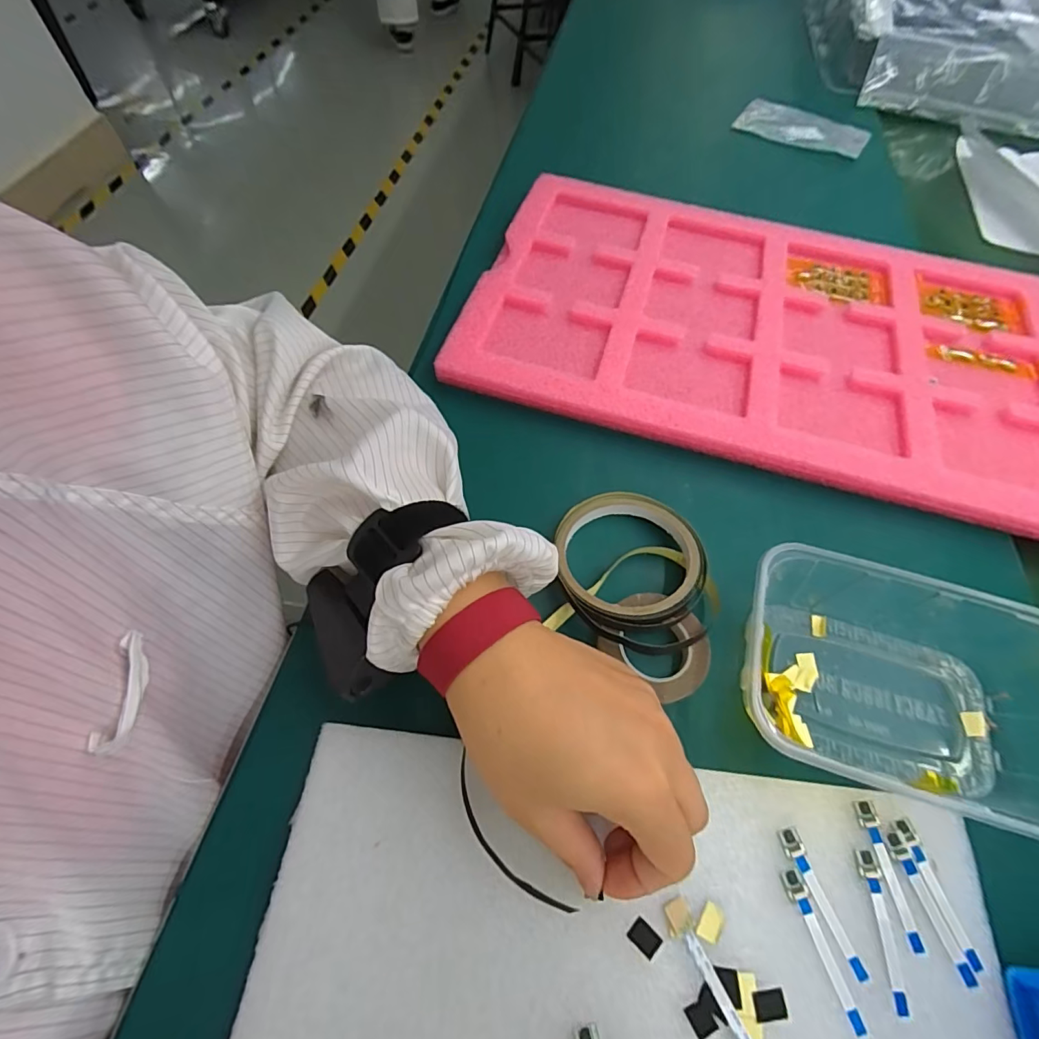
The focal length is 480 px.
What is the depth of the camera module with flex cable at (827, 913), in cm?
22.7
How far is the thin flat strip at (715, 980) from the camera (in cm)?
20.8
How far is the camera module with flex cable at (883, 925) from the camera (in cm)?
22.3
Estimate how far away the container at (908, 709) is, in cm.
26.3
